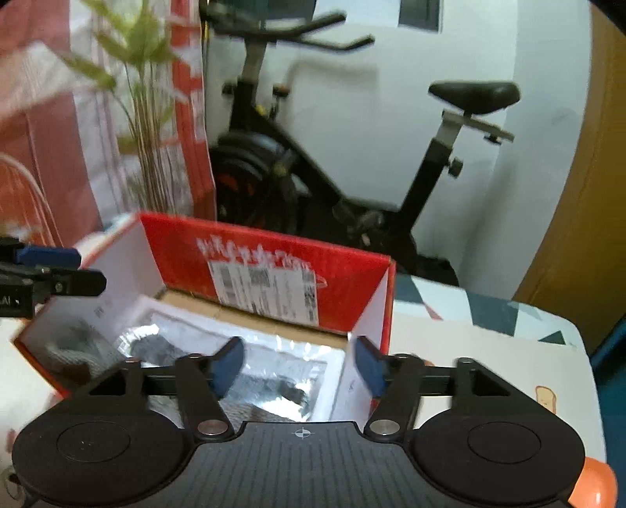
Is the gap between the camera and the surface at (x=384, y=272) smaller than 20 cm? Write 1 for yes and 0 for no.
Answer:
0
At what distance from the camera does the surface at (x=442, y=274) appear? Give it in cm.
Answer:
Close to 107 cm.
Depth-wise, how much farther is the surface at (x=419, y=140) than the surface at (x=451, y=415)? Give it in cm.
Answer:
Estimated 83 cm.
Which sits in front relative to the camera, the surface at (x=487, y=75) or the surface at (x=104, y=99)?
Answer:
The surface at (x=104, y=99) is closer to the camera.
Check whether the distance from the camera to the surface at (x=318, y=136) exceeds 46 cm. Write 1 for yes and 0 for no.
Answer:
1
